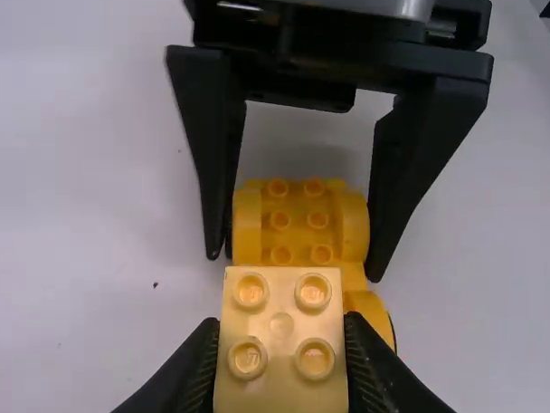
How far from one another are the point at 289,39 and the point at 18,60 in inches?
8.06

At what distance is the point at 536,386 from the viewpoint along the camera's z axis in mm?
143

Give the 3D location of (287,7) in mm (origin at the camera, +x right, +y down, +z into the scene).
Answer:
(4, -59, 104)

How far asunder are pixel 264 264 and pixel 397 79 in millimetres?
81

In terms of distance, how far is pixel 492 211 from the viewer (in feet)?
0.610

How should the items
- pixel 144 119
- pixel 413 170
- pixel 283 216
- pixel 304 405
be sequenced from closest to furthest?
pixel 304 405, pixel 413 170, pixel 283 216, pixel 144 119

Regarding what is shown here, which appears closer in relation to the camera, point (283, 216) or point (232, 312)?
point (232, 312)

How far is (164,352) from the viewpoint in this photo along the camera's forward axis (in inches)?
5.56

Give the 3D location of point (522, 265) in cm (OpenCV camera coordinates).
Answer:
(12.2, 2.9, 17.0)

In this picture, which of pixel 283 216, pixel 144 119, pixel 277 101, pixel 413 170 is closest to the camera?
pixel 413 170

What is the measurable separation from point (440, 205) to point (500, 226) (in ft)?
0.107

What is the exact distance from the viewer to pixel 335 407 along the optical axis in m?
0.079

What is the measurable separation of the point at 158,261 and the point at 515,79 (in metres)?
0.262

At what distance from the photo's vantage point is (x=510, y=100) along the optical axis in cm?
23.2

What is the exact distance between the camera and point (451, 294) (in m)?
0.161

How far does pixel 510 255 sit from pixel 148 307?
6.84 inches

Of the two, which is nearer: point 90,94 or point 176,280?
point 176,280

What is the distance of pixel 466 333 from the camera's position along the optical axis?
0.152 meters

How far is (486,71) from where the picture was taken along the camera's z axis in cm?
10.9

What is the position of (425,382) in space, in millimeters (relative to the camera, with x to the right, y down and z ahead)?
(61, 72, 141)

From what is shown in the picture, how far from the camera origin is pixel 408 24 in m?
0.108

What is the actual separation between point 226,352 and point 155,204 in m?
0.109

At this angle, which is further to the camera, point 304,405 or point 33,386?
point 33,386
